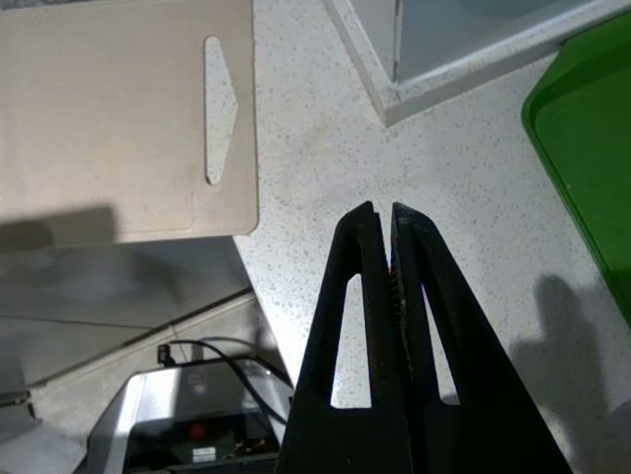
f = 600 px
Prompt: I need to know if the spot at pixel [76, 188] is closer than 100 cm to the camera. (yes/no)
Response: yes

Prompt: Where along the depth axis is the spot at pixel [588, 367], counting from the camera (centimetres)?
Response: Roughly 50.9 cm from the viewpoint.

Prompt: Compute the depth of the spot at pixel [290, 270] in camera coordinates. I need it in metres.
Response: Approximately 0.549 m.

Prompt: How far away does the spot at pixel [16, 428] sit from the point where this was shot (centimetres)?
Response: I'd say 137.3 cm.

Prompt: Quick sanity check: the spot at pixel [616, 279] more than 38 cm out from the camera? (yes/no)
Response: yes

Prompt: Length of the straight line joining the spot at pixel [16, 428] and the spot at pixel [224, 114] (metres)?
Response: Looks like 1.149 m.

